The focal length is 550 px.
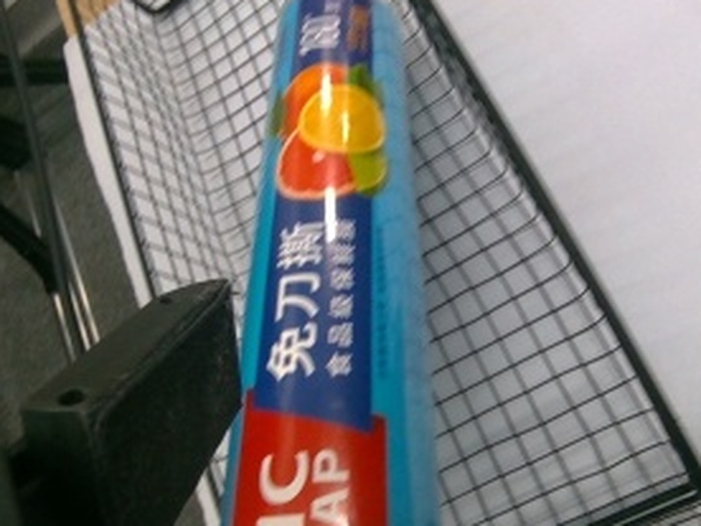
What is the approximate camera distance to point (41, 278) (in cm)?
126.3

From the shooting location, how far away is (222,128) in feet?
1.068

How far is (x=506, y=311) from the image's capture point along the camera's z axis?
23.8 cm

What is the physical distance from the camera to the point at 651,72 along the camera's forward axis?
0.228 metres

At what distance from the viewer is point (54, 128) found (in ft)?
4.420

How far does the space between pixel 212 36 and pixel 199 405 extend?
306mm

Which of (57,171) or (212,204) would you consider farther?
(57,171)

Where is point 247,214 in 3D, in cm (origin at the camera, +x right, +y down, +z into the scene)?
(-5.4, -2.6, 30.5)

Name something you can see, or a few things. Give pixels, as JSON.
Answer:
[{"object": "black wire basket", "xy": [547, 346]}]

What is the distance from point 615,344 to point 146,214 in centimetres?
20.9

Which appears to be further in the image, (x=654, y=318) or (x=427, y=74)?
(x=427, y=74)

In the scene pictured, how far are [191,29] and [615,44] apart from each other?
246mm

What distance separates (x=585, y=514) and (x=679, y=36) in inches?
8.16

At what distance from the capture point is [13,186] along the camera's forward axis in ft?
4.484

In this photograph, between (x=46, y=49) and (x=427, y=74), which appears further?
(x=46, y=49)

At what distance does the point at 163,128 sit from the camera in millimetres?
307

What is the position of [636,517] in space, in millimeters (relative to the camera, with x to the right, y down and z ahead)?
(110, 99, 198)

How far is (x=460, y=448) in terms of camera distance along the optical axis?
0.771 feet
